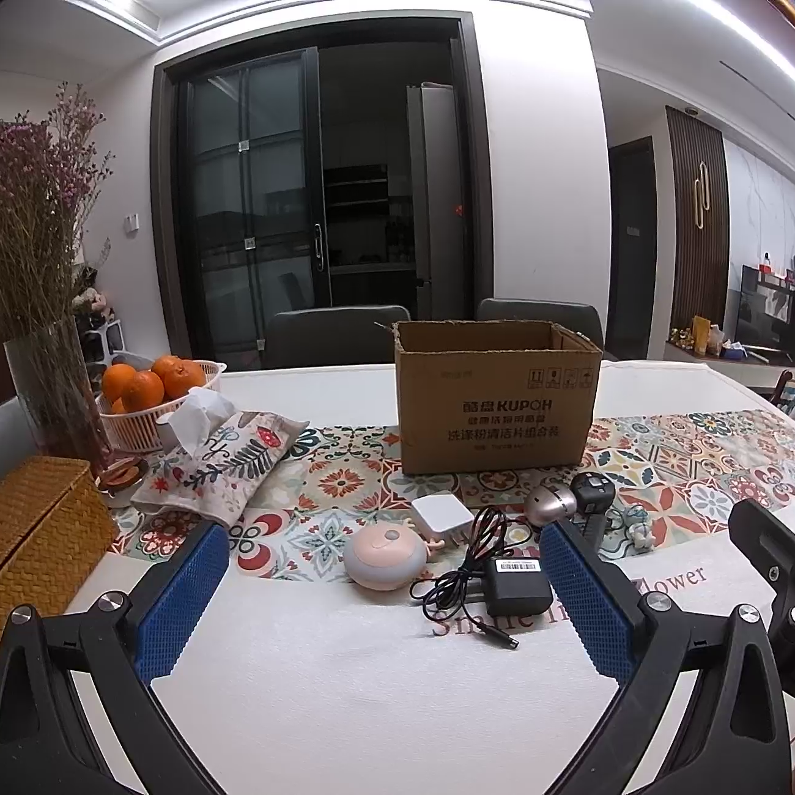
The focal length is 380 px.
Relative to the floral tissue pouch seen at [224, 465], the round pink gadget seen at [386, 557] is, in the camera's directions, 17.0 cm right, 6.0 cm down and 8.5 cm back.
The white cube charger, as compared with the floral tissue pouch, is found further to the right in the image.
